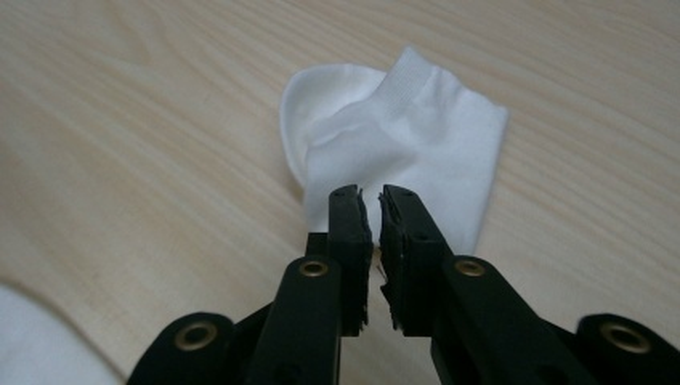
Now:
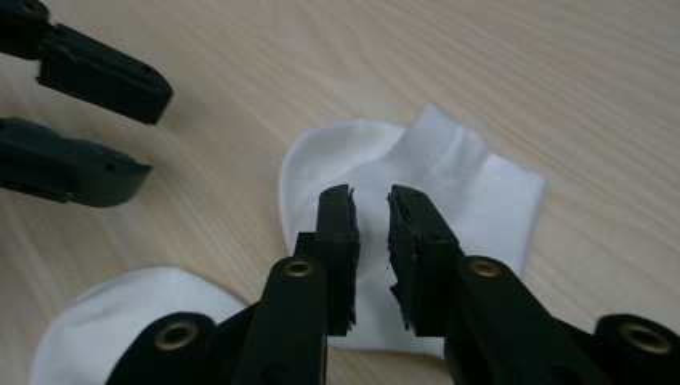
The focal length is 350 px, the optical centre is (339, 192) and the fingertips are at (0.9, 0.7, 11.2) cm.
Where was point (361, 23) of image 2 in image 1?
[168, 8]
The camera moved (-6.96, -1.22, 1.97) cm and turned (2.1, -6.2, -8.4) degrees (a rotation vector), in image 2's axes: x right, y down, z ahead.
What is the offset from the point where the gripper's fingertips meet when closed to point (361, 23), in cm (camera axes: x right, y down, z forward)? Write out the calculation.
Same point in image 1: (168, 8)
Lens distortion: small
Without the rotation = (168, 8) rotated by (-2.1, 6.2, 8.4) degrees = (241, 12)
Parallax in x = 241 - 361 = -120 px
Pixels from centre = 241 - 339 = -98 px
Depth = (focal length · move right - pixels from centre · move ahead) / parallax = (350 · (-6.96) - (-98) · 1.97) / (-120) = (-2436 - (-193.06)) / (-120) = -2242.94 / (-120) = 18.7 cm
Right of the camera = (x - centre x) · depth / focal length = (361 - 339) · 18.7 / 350 = 1.2 cm
Down from the camera = (y - centre y) · depth / focal length = (23 - 192) · 18.7 / 350 = -9.0 cm
From the fingertips = (right, down, depth) - fingertips = (1.2, -9.0, 18.7) - (0.9, 0.7, 11.2) = (0.3, -9.7, 7.5) cm
Between the fingers? no
